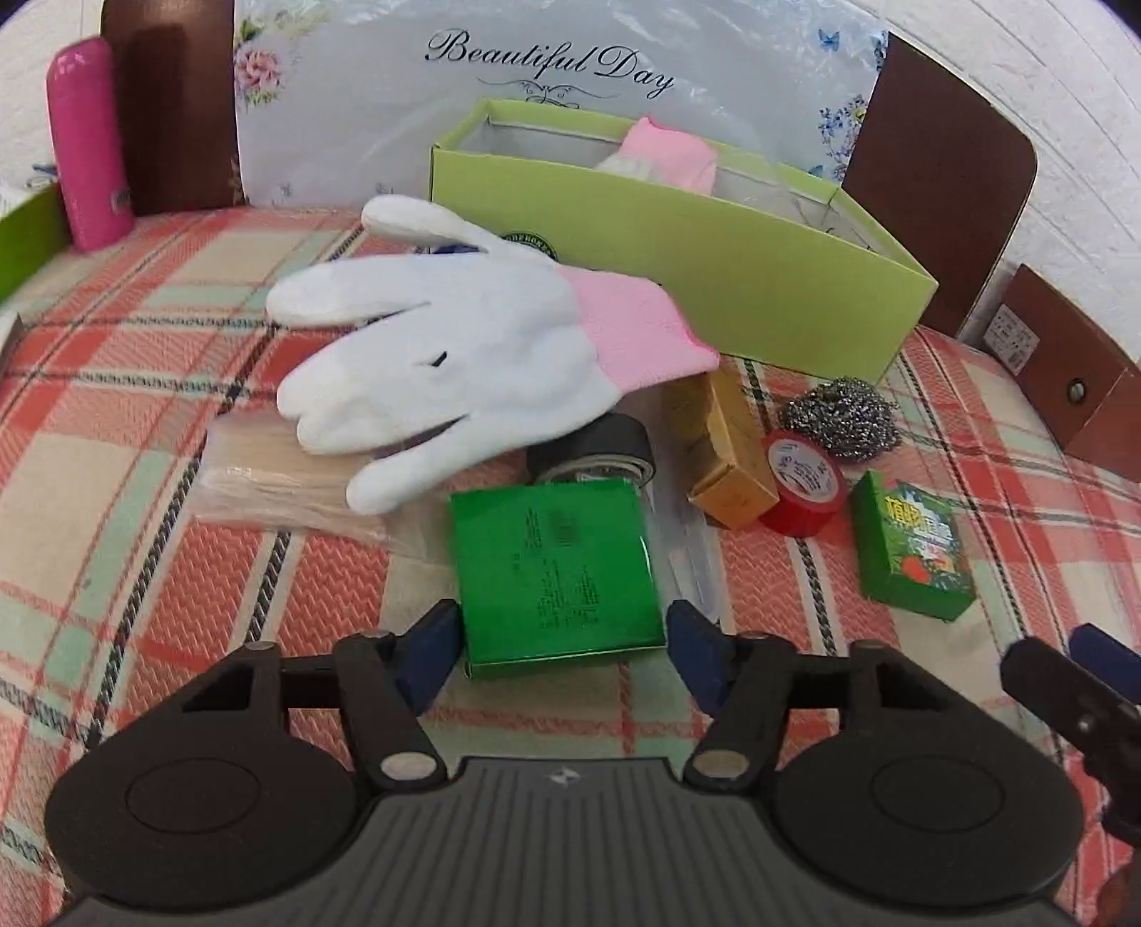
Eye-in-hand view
Which has fewer pixel columns between it and the image's left edge: the red tape roll or the dark jar?
a: the red tape roll b: the dark jar
b: the dark jar
Suppose two copies of the steel scourer slid sideways at the same speed in opposite directions. Which way, left or right, is the one that exits the photo first going?
a: left b: right
b: right
Suppose a hand passes sideways just in front of the lens, blocking the dark jar earlier than the steel scourer. From which side, right or left, did it enter?
a: right b: left
b: left
Would turning the camera right swing it away from or toward the red tape roll?
a: toward b: away from
a: toward
